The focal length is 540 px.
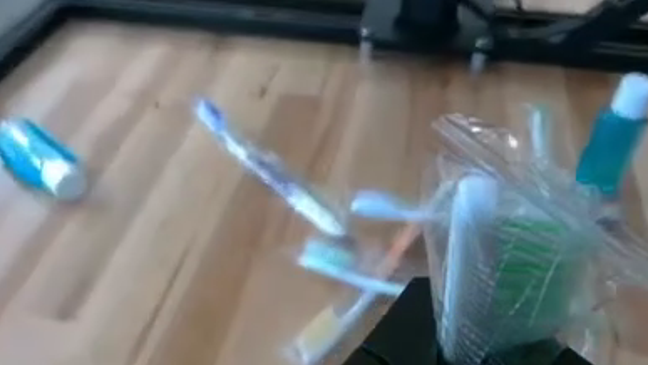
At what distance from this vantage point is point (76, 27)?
23.15 inches

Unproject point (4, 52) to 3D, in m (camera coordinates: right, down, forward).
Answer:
(-0.279, -0.113, 0.523)

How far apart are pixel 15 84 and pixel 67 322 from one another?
10.80 inches

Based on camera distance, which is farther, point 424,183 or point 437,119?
point 437,119

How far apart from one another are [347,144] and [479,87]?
145mm

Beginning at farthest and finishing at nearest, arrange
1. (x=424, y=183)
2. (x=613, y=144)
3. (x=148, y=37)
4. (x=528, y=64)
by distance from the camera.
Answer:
(x=148, y=37)
(x=528, y=64)
(x=424, y=183)
(x=613, y=144)

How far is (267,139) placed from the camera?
446 millimetres

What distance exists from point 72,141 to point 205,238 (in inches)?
6.21

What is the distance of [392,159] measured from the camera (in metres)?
0.422

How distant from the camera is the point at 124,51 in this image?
55.1 centimetres

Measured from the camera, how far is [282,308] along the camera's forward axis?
32.8 centimetres

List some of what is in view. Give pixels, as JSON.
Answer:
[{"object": "clear wrapper", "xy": [464, 330]}]

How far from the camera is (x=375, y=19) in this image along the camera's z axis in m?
0.528

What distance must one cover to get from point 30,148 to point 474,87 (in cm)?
35.8

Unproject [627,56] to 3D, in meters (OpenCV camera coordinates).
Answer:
(0.288, -0.121, 0.490)

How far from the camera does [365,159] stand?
0.424 m

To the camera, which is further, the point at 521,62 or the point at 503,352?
the point at 521,62

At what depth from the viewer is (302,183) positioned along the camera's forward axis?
406mm
